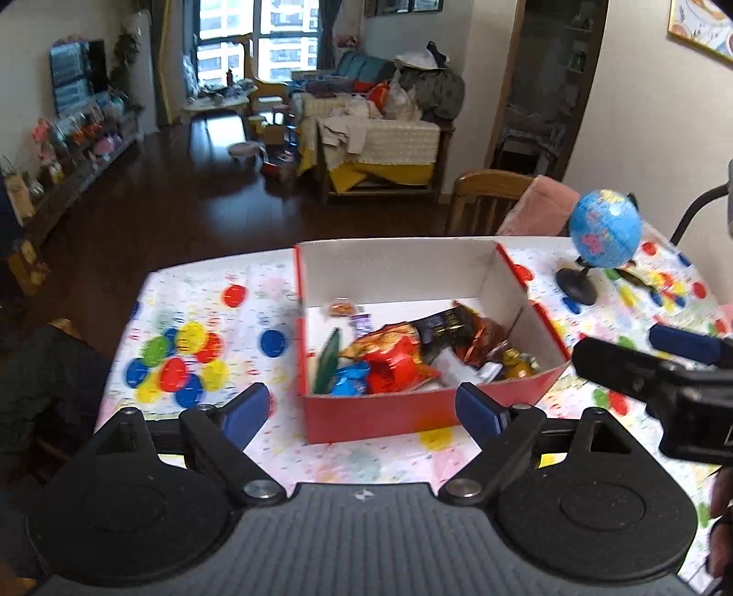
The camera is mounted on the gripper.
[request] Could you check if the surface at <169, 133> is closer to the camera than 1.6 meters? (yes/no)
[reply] no
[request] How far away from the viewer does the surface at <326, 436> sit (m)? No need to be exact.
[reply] 0.32
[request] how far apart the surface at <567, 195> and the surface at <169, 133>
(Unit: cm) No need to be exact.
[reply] 426
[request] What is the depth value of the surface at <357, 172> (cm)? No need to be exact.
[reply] 196
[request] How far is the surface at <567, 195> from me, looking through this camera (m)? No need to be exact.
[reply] 0.83
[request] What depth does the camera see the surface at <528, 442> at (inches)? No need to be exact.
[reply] 3
